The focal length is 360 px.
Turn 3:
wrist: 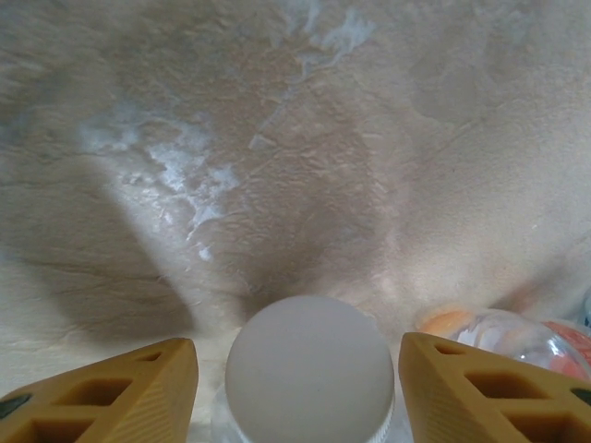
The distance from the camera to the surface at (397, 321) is 0.138m.
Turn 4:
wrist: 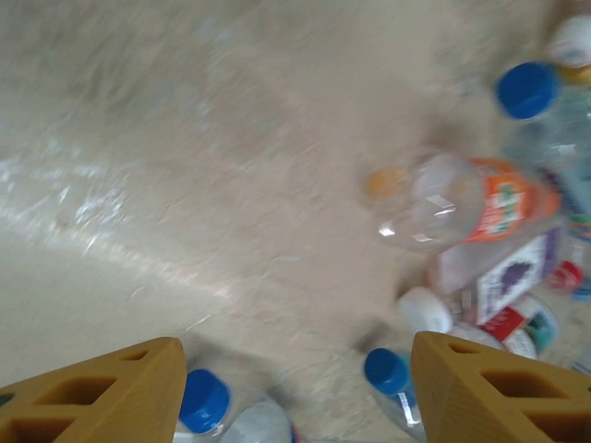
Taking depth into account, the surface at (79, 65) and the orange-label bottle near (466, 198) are 0.207m apart.
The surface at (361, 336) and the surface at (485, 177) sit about 0.158m from each other.
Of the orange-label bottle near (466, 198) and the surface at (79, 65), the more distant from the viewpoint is the orange-label bottle near (466, 198).
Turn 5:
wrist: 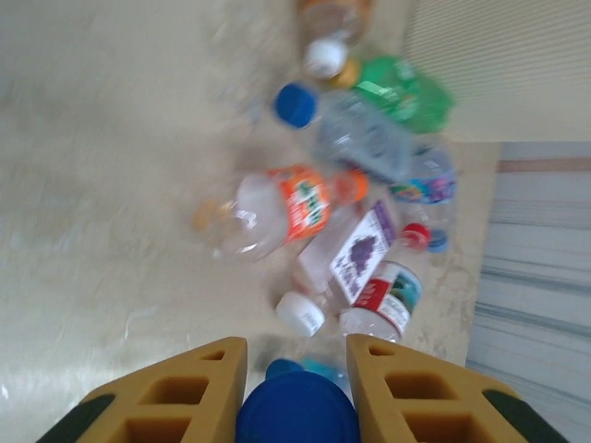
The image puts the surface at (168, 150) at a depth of 0.243m.
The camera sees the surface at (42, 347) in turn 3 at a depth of 0.082m.
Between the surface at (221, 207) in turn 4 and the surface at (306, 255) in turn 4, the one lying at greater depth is the surface at (306, 255) in turn 4.
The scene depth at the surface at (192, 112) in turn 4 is 0.170m.
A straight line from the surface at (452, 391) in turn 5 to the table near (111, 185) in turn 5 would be 0.216m long.
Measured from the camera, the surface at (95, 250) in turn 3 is 0.069m away.
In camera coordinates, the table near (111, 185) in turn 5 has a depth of 0.220m.
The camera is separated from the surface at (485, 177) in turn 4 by 0.208m.
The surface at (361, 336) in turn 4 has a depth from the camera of 0.294m.
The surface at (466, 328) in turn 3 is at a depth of 0.146m.
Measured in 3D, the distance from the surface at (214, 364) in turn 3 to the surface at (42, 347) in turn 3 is 0.048m.
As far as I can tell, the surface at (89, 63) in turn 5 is 0.207m from the camera.
